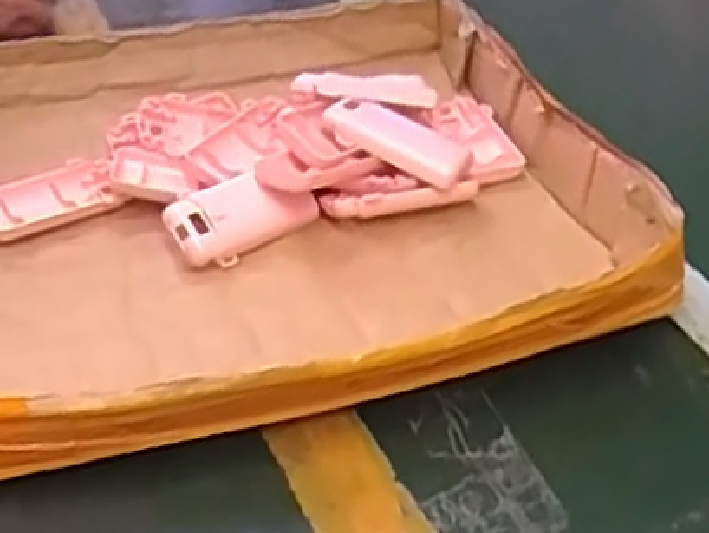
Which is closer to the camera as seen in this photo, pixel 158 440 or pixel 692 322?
pixel 158 440

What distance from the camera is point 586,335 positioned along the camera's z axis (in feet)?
1.785

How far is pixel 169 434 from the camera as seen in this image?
0.480m

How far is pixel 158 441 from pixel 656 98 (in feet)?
5.622

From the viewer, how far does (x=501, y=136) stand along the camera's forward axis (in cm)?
71.8

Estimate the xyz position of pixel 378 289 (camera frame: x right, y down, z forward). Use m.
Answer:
(0.014, 0.013, 0.593)

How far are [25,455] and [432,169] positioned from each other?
29.0 cm

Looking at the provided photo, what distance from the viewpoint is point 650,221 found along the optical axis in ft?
1.877

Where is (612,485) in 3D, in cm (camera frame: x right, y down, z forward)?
(12.0, 10.1, 49.4)

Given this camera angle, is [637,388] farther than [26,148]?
No

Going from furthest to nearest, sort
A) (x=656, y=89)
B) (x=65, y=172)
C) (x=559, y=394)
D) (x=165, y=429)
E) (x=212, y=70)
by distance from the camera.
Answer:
1. (x=656, y=89)
2. (x=212, y=70)
3. (x=65, y=172)
4. (x=559, y=394)
5. (x=165, y=429)

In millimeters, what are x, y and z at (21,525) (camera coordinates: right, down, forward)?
(-146, 113, 467)

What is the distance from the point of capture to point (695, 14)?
1.909 metres

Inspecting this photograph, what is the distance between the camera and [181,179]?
632 millimetres

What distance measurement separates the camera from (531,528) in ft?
1.558

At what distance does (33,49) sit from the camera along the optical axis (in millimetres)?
683

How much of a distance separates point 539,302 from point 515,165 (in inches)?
8.24

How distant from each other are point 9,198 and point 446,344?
294 mm

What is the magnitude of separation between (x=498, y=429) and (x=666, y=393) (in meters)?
0.094

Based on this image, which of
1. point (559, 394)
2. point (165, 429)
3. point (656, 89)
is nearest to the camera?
point (165, 429)

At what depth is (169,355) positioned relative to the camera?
573 millimetres

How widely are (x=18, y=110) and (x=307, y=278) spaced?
242mm
